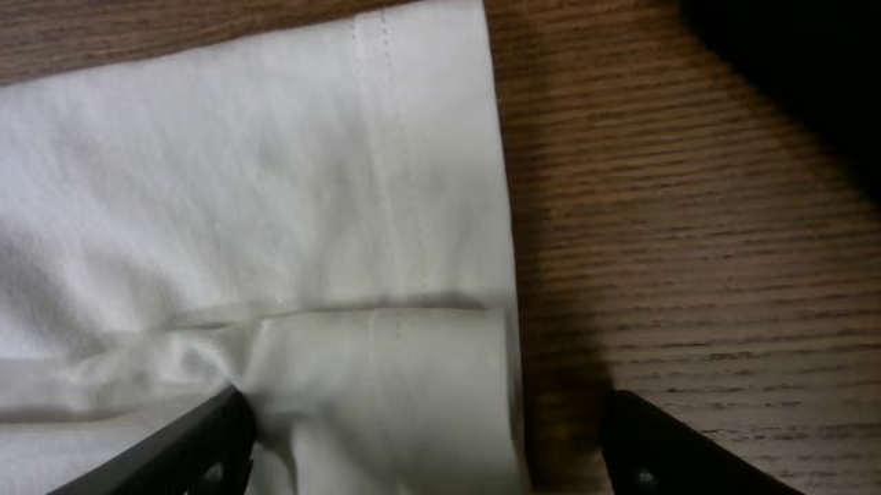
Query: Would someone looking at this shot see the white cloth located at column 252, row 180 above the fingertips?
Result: Yes
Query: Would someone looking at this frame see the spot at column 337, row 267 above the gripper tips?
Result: Yes
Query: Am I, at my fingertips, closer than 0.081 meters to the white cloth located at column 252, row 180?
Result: Yes
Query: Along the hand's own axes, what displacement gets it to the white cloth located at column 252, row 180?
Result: Left 0.040 meters, up 0.044 meters and forward 0.022 meters
